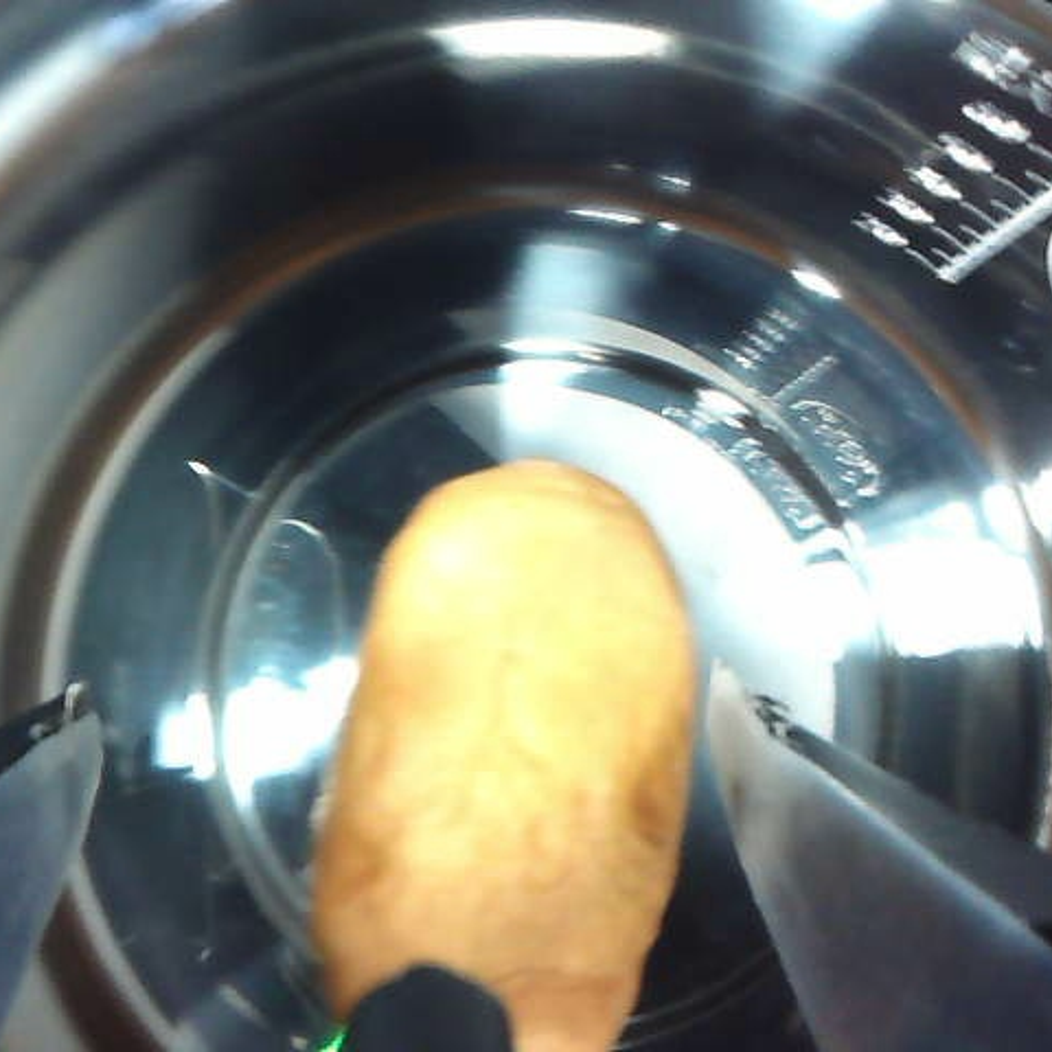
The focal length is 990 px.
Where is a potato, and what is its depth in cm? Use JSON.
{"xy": [505, 735], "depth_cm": 12.7}
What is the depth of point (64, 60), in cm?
12.3
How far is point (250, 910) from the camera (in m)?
0.193
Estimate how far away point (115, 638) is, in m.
0.187
